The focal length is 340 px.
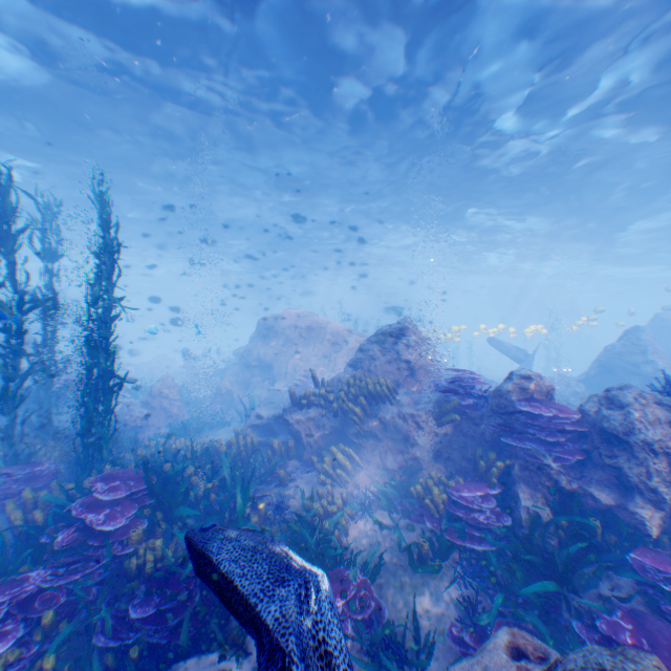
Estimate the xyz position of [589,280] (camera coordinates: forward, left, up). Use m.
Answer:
(44.72, -33.89, 7.34)

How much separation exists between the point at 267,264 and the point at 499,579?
3957 cm

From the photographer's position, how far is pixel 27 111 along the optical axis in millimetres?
13445

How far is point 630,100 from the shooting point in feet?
38.6

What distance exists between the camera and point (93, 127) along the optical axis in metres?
14.4

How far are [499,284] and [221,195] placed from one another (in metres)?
43.1

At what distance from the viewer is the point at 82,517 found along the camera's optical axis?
5855 millimetres

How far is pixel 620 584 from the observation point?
459 centimetres

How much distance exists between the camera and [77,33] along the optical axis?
980 centimetres

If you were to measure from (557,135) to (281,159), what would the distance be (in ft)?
39.8

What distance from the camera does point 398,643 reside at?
4.57 m

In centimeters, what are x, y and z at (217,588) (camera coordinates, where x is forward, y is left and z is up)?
(216, 76, -163)

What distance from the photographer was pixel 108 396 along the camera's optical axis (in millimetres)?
7469

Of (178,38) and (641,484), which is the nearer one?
(641,484)

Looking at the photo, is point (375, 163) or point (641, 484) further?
point (375, 163)

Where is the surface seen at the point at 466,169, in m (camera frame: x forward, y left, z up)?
(16.86, -6.56, 8.35)

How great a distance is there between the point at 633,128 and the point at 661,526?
15318mm

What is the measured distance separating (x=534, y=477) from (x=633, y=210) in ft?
78.3

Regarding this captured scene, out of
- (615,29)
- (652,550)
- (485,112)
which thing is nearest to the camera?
(652,550)

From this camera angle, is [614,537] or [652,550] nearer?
[652,550]

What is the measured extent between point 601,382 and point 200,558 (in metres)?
20.5

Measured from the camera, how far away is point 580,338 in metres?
45.7

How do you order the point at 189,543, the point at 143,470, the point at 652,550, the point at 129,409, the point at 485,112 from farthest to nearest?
the point at 129,409 → the point at 485,112 → the point at 143,470 → the point at 652,550 → the point at 189,543
